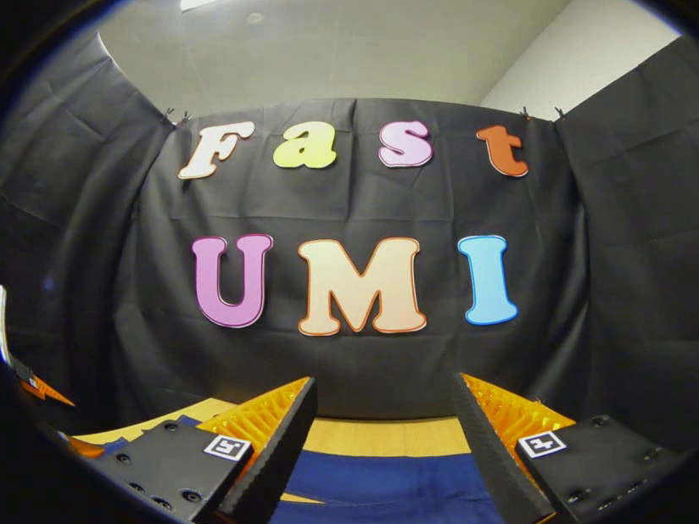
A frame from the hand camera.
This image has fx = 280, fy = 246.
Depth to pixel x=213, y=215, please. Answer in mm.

Its depth is about 796 millimeters.

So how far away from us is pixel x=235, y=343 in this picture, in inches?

Approximately 27.6 inches.

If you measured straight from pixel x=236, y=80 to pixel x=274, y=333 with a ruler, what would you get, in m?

Around 2.130 meters.

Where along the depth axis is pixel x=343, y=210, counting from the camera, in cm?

It's 78.1 centimeters away.

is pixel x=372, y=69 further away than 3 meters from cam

Nope.

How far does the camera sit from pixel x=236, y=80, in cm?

About 154.4 centimeters.

